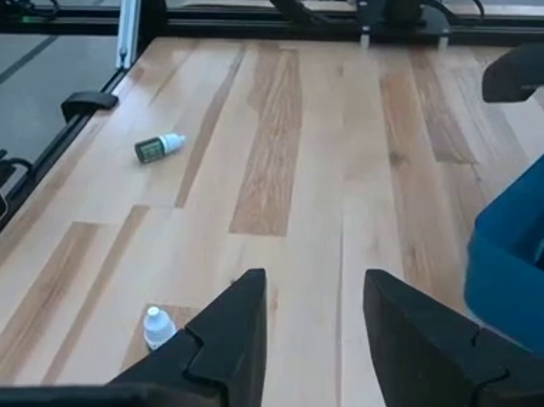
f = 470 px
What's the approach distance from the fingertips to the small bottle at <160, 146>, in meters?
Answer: 0.340 meters
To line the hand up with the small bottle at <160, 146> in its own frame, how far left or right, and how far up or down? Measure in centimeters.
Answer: left 11.6 centimeters and down 4.6 centimeters
